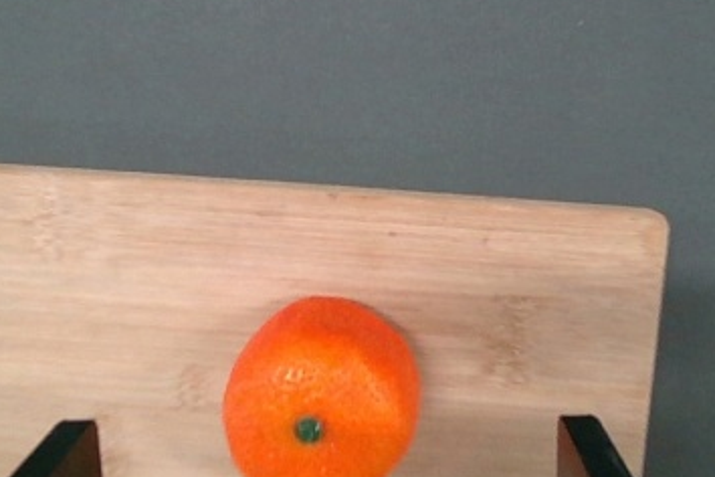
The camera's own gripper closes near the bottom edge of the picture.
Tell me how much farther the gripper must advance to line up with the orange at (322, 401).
3.5 in

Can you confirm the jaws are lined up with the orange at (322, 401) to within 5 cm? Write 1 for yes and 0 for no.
1

